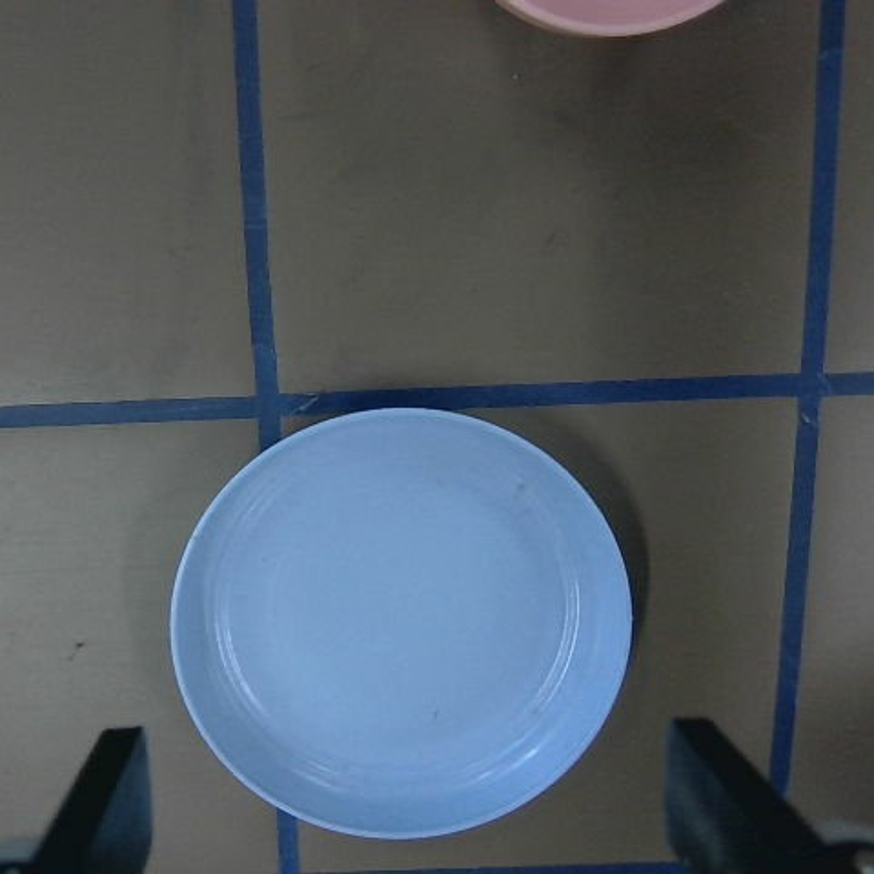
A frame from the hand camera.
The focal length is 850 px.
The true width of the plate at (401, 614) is 0.202 metres.
